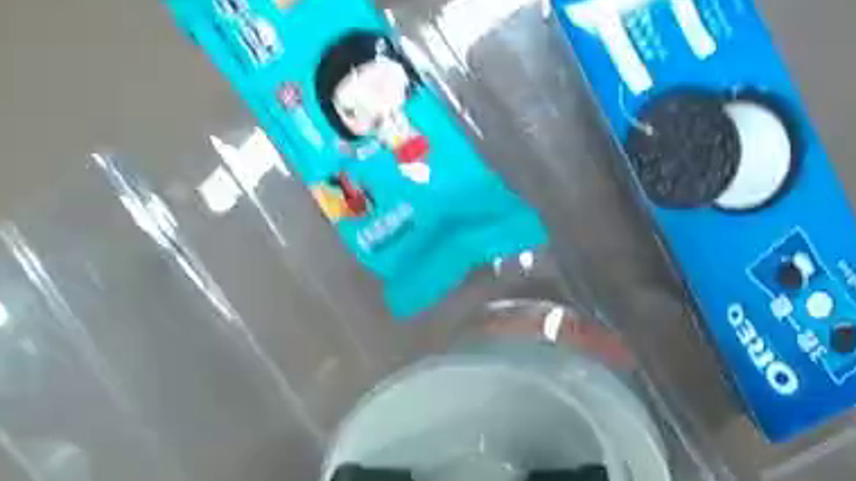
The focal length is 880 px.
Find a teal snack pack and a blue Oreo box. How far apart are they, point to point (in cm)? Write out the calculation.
Teal snack pack: at (276, 5), depth ≈ 24.7 cm
Blue Oreo box: at (696, 100), depth ≈ 29.0 cm
Offset in the image plane ≈ 12.9 cm
Depth offset = 29.0 − 24.7 = 4.3 cm
Total distance = √(offset in the image plane² + depth offset²) = √(12.9² + 4.3²) = 13.6 cm
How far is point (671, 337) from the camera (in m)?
0.39
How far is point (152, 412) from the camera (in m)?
0.39
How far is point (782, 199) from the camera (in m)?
0.29
